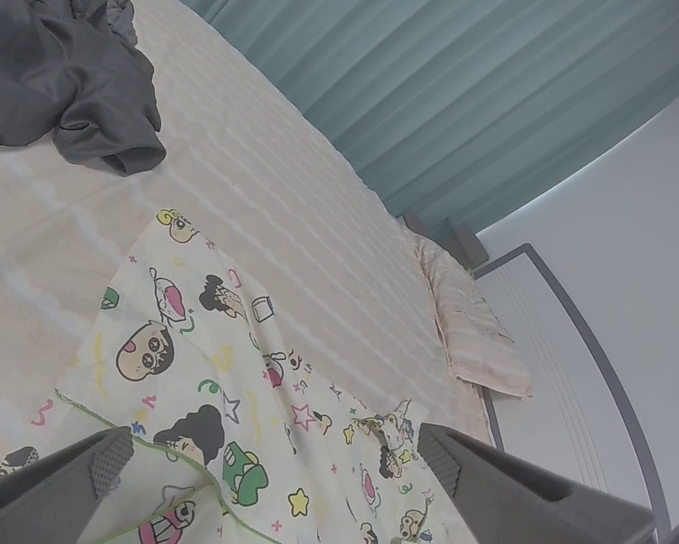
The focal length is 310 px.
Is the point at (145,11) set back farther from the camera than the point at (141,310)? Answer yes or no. Yes.
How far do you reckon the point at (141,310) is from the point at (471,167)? 1665 mm.
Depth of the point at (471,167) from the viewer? 1523 mm.
